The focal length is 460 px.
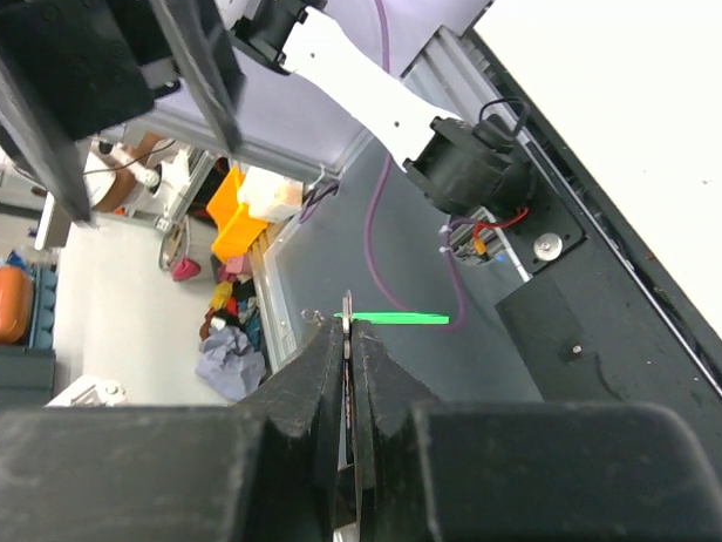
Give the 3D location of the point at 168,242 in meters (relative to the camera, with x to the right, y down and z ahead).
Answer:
(-1.133, -0.169, 2.689)

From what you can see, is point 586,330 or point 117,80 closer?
point 117,80

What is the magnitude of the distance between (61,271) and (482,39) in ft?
7.82

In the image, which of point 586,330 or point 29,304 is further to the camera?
point 29,304

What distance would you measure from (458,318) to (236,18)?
1.339ft

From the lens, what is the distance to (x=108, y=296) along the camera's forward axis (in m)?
2.33

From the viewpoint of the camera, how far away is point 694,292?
37.7 centimetres

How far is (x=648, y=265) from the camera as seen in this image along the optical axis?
410mm

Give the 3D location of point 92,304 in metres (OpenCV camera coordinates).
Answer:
(-1.337, 0.166, 2.261)

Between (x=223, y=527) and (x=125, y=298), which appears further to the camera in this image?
(x=125, y=298)

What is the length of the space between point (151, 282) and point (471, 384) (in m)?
2.38

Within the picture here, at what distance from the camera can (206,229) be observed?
263.1 centimetres

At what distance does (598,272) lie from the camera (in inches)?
17.20

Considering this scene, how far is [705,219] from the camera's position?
0.38 meters

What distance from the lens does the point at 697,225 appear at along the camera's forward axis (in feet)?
1.26

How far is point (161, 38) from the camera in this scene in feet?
0.63

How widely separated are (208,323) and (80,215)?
2451 mm
